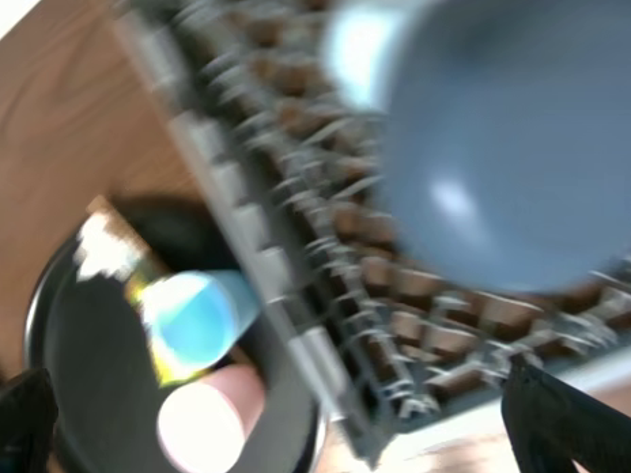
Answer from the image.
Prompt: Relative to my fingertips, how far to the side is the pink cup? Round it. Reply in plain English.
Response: 6 cm to the left or so.

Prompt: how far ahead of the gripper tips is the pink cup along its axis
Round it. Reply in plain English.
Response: Roughly 20 cm ahead of the tips.

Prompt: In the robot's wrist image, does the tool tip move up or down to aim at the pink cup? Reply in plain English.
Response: Should be down.

